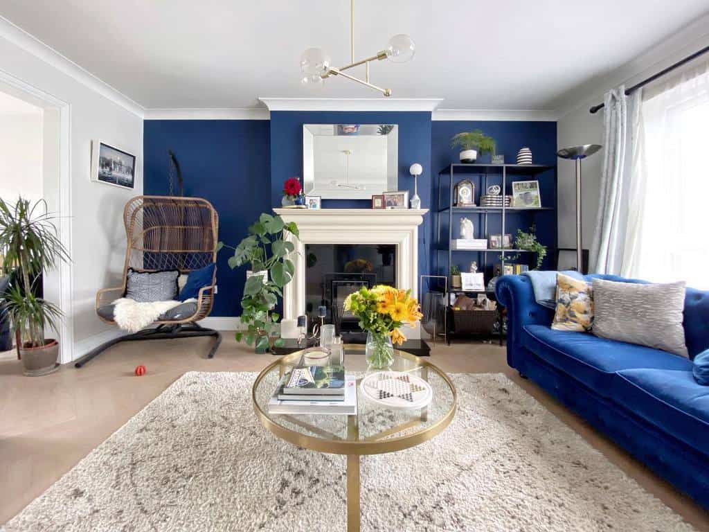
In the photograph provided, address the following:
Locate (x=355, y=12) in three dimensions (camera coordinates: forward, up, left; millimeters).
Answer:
(2066, 1624, -7)

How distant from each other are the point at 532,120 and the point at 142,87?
4.15m

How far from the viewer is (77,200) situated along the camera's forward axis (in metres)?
2.85

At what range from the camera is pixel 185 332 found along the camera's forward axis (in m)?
3.21

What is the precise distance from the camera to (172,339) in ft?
11.1

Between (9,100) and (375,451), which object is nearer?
(375,451)

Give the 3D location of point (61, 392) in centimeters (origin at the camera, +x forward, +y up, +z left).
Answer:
(221, -87, 201)

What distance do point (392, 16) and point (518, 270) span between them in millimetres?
2655

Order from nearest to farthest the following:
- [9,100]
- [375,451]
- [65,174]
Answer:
[375,451] < [65,174] < [9,100]

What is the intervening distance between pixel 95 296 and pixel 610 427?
4.07m

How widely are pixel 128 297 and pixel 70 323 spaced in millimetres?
454

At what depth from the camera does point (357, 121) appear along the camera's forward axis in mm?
3486

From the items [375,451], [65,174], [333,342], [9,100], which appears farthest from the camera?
[9,100]

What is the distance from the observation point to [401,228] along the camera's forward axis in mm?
3328

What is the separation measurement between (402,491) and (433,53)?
2.89 metres

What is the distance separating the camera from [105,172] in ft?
10.3

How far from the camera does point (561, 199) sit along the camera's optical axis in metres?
3.63

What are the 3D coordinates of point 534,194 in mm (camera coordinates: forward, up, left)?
(3490, 769, -1955)

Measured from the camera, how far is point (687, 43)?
228 cm

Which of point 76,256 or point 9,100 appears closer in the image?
point 76,256

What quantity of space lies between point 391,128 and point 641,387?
300 centimetres

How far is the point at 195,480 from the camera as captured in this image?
1362mm

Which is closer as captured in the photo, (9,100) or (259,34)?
(259,34)
